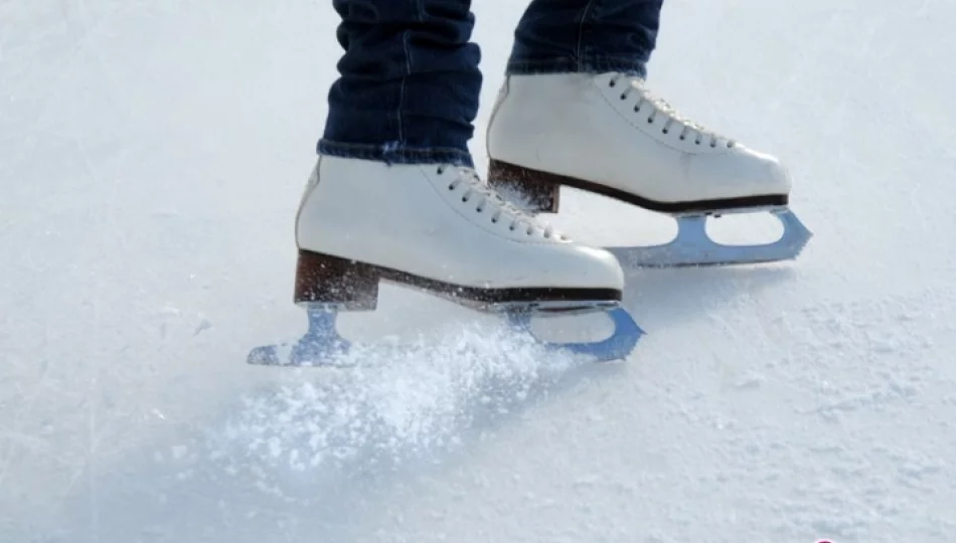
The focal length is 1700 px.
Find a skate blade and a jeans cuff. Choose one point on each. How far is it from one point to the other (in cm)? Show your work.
Skate blade: at (515, 315), depth ≈ 131.2 cm
Jeans cuff: at (394, 154), depth ≈ 129.6 cm
Gap in the image plane ≈ 15.4 cm
Depth gap = 131.2 − 129.6 = 1.6 cm
Distance = √(gap in the image plane² + depth gap²) = √(15.4² + 1.6²) = 15.5 cm
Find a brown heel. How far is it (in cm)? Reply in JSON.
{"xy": [335, 282], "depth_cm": 132.2}
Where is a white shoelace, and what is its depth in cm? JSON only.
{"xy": [666, 112], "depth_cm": 146.7}
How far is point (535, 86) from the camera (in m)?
1.478
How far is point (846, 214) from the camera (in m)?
1.577
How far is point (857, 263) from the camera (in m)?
1.452
